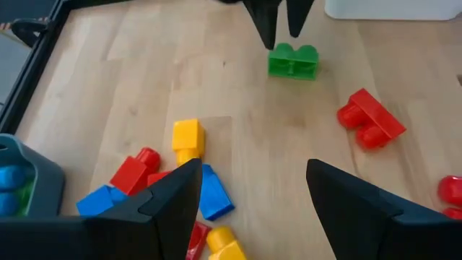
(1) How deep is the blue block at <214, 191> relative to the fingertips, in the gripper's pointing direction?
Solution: Approximately 11 cm.
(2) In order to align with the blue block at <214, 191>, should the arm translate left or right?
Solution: Left.
